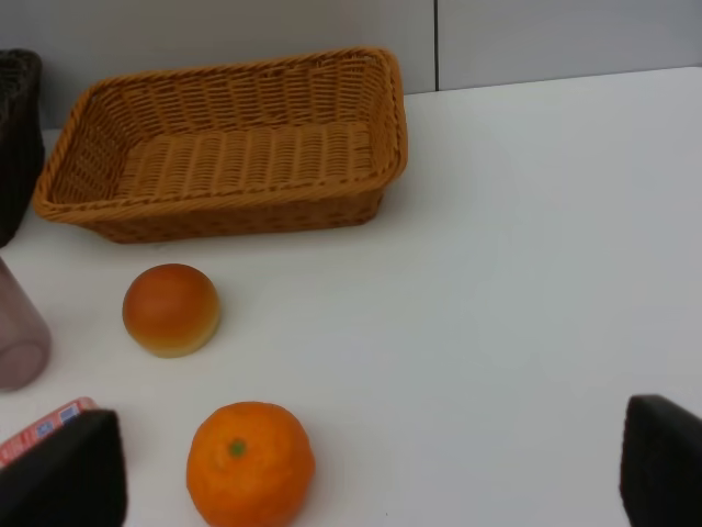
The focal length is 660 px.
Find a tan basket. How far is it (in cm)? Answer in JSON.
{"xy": [224, 144], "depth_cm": 63.7}
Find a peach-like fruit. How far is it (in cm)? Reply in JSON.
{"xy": [171, 309], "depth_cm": 44.9}
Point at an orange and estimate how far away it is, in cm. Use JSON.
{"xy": [249, 463], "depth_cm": 35.7}
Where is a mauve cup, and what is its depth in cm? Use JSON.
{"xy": [17, 334], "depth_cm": 45.3}
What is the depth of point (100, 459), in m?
0.109
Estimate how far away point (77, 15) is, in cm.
61.1
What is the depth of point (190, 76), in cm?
61.6
